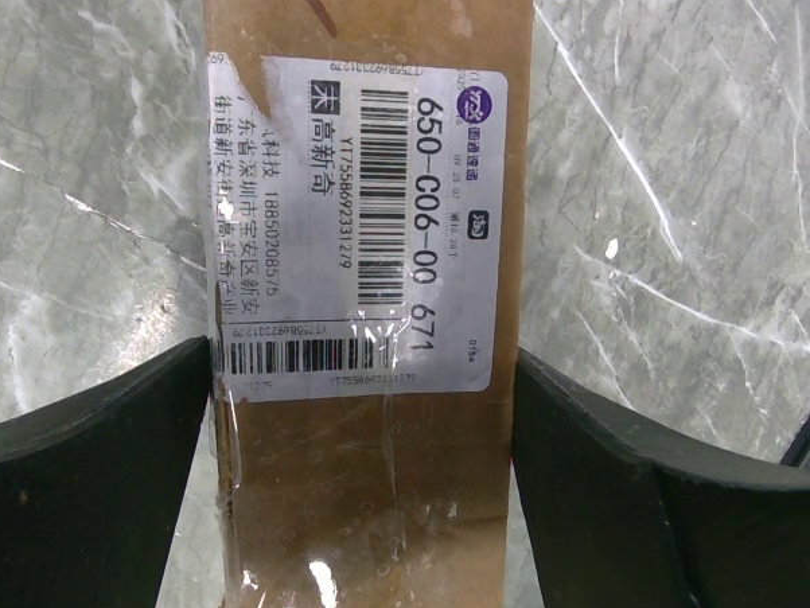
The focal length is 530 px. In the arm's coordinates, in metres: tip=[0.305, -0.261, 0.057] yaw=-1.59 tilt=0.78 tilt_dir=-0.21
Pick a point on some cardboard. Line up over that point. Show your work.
Cardboard: at (366, 503)
Spot straight below the gripper: (356, 355)
Error right in the picture ≈ -0.001 m
Error up in the picture ≈ -0.029 m
Picture right, in the arm's axes = (cos(yaw), sin(yaw)) = (cos(-1.59), sin(-1.59)) = (-0.019, -1.000)
Picture up, in the arm's axes = (-sin(yaw), cos(yaw)) = (1.000, -0.019)
Move = error right * picture right + error up * picture up = -0.001 * (-0.019, -1.000) + (-0.029) * (1.000, -0.019) = (-0.029, 0.002) m
Target = tip + move = (0.305, -0.261) + (-0.029, 0.002) = (0.276, -0.259) m
Length of the move = sqrt((-0.029)^2 + 0.002^2) = 0.029 m
Already lined up (within 0.02 m)? 0.029 >= 0.02, so no
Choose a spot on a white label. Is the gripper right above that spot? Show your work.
White label: at (357, 201)
Spot straight below the gripper: (356, 355)
Error right in the picture ≈ -0.004 m
Error up in the picture ≈ 0.042 m
Picture right, in the arm's axes = (cos(yaw), sin(yaw)) = (cos(-1.59), sin(-1.59)) = (-0.019, -1.000)
Picture up, in the arm's axes = (-sin(yaw), cos(yaw)) = (1.000, -0.019)
Move = error right * picture right + error up * picture up = -0.004 * (-0.019, -1.000) + 0.042 * (1.000, -0.019) = (0.042, 0.003) m
Target = tip + move = (0.305, -0.261) + (0.042, 0.003) = (0.347, -0.258) m
Length of the move = sqrt(0.042^2 + 0.003^2) = 0.042 m
Lined up (within 0.02 m)? 0.042 >= 0.02, so no
